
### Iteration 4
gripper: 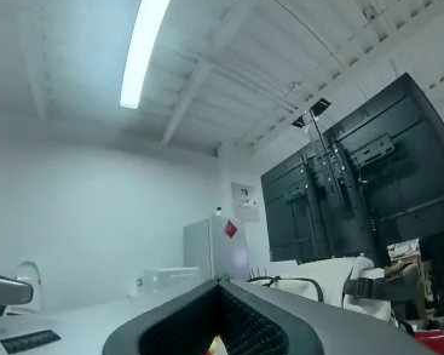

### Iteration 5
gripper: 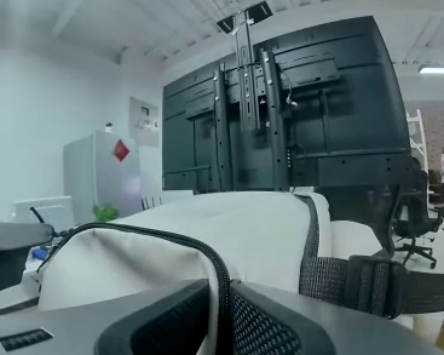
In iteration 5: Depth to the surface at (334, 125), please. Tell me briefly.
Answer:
The surface at (334, 125) sits about 1.9 feet away.
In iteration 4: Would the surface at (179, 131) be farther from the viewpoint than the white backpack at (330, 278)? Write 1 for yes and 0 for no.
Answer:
1
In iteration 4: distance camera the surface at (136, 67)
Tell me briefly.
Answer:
About 4.4 feet from the camera.
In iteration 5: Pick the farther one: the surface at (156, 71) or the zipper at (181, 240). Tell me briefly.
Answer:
I'd go with the surface at (156, 71).
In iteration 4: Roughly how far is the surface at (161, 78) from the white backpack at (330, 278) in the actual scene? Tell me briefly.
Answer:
Close to 7.7 feet.
